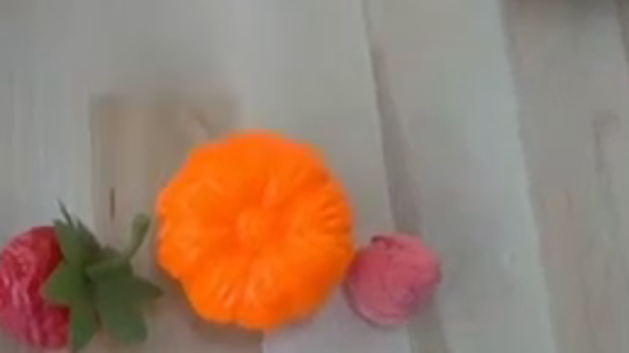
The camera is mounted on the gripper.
If the robot picked up the orange pumpkin and carried it over to the strawberry seen at 64,288, would it move up or down in the image?
=> down
With the orange pumpkin as the goal, is the required motion of the strawberry seen at 64,288 to the left or to the right in the image?
=> right
With the gripper fingers opening to 30 millimeters, is the orange pumpkin narrow enough to fit between them? Answer yes or no.
=> no
